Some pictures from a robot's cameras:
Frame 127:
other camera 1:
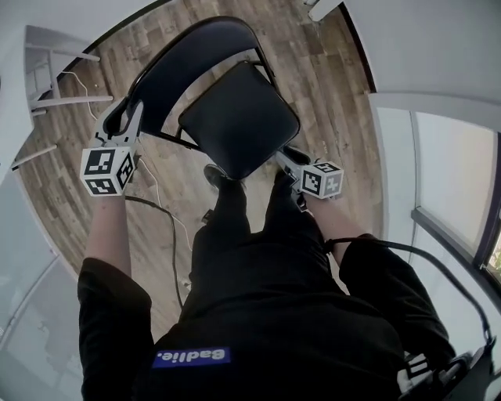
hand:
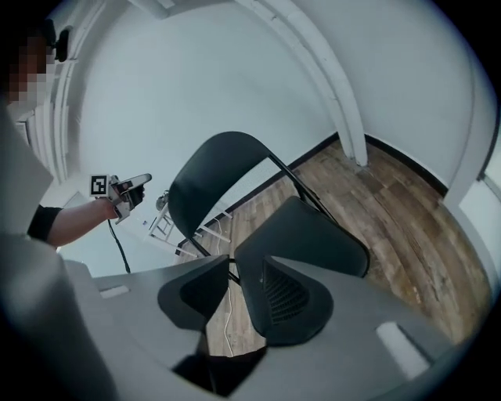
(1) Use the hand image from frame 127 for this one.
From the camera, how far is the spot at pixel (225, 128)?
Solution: approximately 0.965 m
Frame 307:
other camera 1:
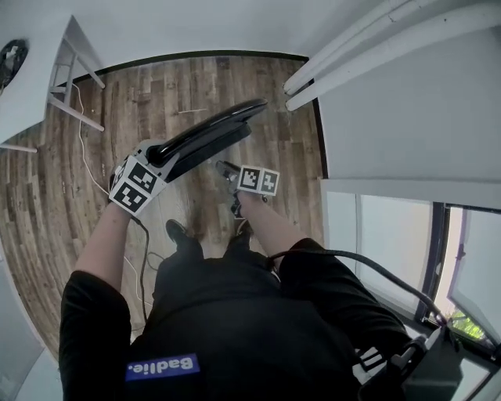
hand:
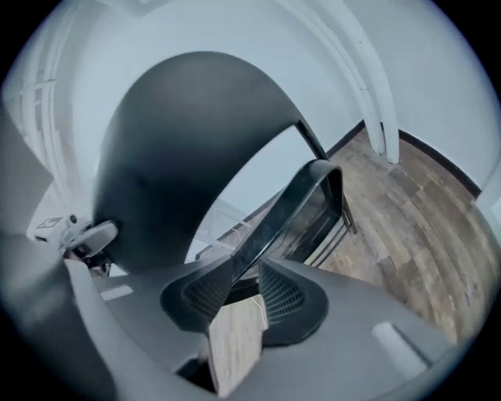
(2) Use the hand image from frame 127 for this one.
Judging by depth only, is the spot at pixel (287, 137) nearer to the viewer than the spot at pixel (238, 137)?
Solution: no
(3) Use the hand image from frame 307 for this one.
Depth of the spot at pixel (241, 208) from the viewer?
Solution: approximately 1.401 m
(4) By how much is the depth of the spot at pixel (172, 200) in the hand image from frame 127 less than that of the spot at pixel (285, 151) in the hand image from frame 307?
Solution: 0.530 m
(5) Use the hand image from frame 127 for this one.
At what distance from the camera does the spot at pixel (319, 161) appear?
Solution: approximately 1.042 m
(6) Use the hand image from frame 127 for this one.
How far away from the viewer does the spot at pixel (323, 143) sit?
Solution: approximately 1.031 m
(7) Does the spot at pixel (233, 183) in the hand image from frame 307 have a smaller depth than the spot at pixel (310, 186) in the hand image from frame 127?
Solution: no
